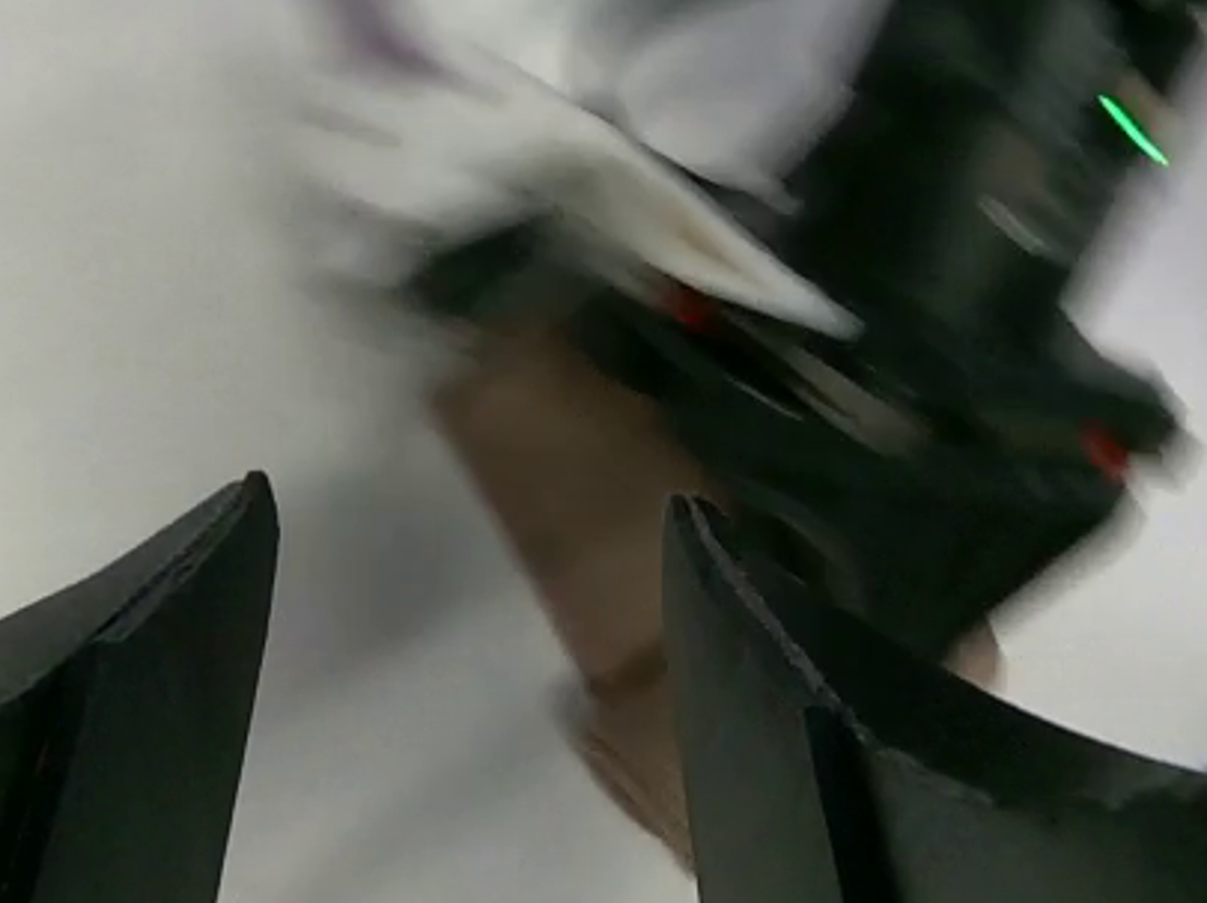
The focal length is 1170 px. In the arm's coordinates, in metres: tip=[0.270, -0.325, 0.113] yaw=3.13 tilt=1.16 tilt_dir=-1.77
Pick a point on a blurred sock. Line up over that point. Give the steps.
Blurred sock: at (564, 475)
Where the gripper would land: (288, 569)
Error right in the image ≈ 0.061 m
Error up in the image ≈ 0.024 m
Image right, in the arm's axes = (cos(yaw), sin(yaw)) = (cos(3.13), sin(3.13)) = (-1.000, 0.012)
Image up, in the arm's axes = (-sin(yaw), cos(yaw)) = (-0.012, -1.000)
Move = error right · image right + error up · image up = 0.061 · (-1.000, 0.012) + 0.024 · (-0.012, -1.000) = (-0.061, -0.023) m
New position = tip + move = (0.270, -0.325) + (-0.061, -0.023) = (0.209, -0.348) m
Length of the move = √((-0.061)² + (-0.023)²) = 0.065 m
Lined up already (within 0.02 m)? 0.065 ≥ 0.02, so no
